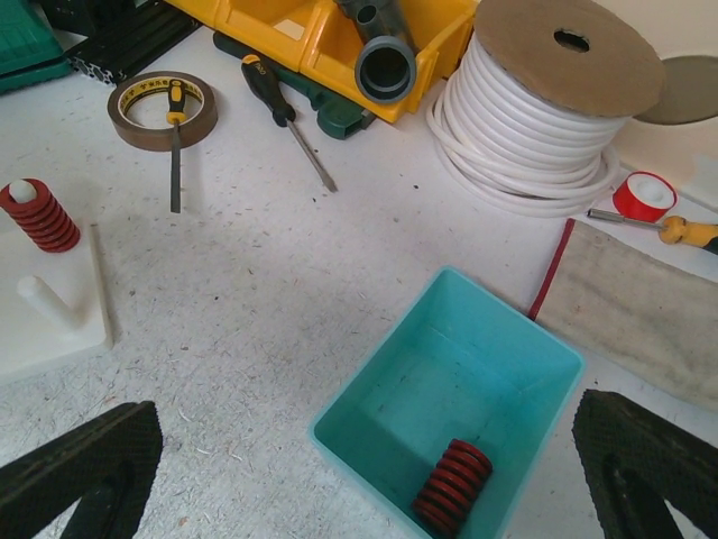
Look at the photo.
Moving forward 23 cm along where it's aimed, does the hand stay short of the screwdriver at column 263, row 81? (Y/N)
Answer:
Y
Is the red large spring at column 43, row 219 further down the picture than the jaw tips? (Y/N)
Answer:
N
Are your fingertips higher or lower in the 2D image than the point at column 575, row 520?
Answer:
higher
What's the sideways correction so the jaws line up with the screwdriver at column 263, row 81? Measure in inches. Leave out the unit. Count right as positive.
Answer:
-4
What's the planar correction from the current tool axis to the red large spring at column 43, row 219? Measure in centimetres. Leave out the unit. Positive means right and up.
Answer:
[-22, -3]
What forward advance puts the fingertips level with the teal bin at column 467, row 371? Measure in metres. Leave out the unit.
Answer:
0.19
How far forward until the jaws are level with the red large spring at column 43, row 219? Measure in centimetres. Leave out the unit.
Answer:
21
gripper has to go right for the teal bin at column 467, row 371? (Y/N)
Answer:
Y
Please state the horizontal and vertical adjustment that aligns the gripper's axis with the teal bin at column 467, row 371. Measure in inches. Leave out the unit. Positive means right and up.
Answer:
[3, -6]
